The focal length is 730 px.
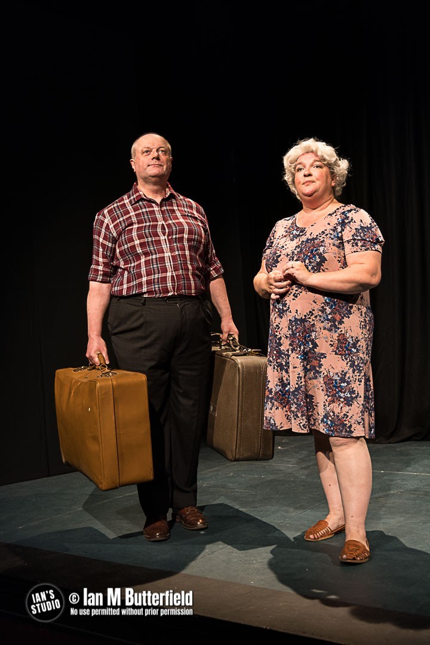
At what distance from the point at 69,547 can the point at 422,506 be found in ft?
5.02

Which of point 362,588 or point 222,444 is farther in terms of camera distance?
point 222,444

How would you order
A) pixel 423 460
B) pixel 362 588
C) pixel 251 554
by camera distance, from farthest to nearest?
pixel 423 460, pixel 251 554, pixel 362 588

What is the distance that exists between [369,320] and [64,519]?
1.78 meters

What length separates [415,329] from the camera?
4.53 m

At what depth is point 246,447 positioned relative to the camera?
2.86m

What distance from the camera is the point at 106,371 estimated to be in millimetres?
2762

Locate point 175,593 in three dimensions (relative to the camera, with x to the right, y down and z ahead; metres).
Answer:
(-0.13, 0.87, 2.36)

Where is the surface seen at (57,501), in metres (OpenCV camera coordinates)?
(-0.82, 0.93, 3.79)

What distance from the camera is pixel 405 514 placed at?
10.2 feet

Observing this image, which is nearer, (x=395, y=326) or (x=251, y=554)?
(x=251, y=554)

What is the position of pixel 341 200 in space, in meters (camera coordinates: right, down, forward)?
(0.84, -0.81, 4.82)

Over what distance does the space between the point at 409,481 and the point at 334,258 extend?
5.33 feet

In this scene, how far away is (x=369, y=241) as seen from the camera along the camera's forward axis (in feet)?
8.12

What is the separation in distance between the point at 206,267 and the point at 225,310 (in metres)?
0.21

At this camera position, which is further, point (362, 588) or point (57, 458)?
point (57, 458)

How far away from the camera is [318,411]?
8.38ft

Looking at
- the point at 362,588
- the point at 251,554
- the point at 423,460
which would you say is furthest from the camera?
the point at 423,460

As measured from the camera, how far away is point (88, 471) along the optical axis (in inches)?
108

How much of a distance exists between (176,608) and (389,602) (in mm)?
645

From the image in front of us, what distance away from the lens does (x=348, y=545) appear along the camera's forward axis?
2.58 metres

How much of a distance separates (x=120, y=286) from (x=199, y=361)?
44 centimetres

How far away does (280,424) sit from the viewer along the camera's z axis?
8.63 feet
